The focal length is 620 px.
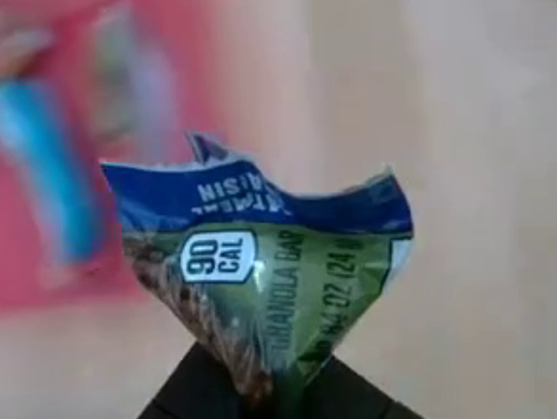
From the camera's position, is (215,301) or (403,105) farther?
(403,105)

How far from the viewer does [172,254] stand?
7.5 cm

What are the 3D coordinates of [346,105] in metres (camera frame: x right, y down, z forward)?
(0.028, -0.044, 0.271)

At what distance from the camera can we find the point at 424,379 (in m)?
0.249

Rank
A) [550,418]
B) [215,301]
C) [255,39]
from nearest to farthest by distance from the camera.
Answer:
[215,301]
[550,418]
[255,39]

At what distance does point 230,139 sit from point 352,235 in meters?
0.216

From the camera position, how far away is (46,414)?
29.9 cm

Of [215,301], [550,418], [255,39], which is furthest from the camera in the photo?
[255,39]

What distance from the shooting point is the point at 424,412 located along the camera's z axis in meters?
0.248

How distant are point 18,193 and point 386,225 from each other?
29.1 centimetres

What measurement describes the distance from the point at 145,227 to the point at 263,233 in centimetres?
1.5

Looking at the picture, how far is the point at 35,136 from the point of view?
0.302 metres

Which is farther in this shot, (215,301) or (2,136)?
(2,136)

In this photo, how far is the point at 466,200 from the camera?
25.3 cm

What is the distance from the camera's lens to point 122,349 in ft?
0.951

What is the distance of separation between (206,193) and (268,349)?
0.020 metres

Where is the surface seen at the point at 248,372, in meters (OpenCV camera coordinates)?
(-0.004, 0.019, 0.073)

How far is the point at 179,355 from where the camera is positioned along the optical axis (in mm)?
280

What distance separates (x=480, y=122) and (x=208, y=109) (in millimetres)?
117

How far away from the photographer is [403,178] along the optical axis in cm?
26.1

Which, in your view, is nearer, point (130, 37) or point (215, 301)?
point (215, 301)

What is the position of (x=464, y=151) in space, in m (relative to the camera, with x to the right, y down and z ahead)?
(0.072, -0.022, 0.256)

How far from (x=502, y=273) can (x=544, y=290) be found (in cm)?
1.5
